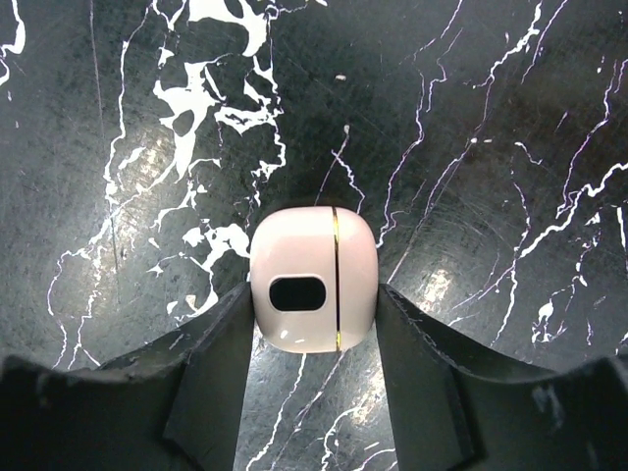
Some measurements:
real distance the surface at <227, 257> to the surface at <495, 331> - 12 centimetres.
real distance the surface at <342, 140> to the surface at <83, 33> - 9 centimetres.
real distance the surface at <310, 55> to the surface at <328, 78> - 1 centimetre.
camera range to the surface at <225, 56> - 13 centimetres.
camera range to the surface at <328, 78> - 13 centimetres.
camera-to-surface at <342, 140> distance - 14 centimetres.
